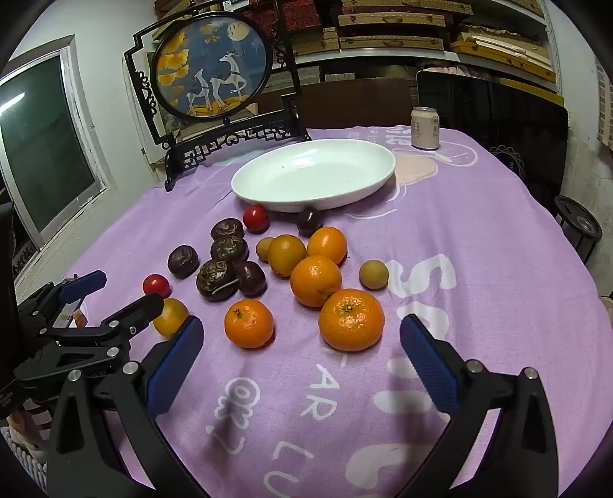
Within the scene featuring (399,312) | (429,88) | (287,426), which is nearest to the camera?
(287,426)

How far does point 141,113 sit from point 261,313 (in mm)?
1580

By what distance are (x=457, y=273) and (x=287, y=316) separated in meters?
0.154

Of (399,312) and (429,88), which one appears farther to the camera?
(429,88)

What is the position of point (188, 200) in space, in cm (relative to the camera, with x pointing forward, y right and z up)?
(40.9, -22.1, 9.6)

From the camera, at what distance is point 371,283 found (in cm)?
18.3

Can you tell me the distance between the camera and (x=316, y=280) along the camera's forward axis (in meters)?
0.171

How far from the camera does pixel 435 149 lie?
1.358 ft

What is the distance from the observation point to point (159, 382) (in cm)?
6.1

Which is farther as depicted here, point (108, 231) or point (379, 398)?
point (108, 231)

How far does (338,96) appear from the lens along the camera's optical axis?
100.1 centimetres

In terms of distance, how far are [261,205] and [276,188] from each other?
0.094 metres

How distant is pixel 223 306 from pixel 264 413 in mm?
109

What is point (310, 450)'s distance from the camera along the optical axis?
0.104 m

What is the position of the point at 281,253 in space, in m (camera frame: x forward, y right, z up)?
(0.208, -0.019, -0.003)

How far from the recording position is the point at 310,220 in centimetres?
25.1

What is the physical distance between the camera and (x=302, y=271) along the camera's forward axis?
17.6cm

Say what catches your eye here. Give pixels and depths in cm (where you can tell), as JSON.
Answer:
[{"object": "dark screen", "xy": [494, 115]}, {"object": "drink can", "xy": [424, 127], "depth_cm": 39.1}, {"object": "empty white oval plate", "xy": [314, 174], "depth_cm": 37.8}]
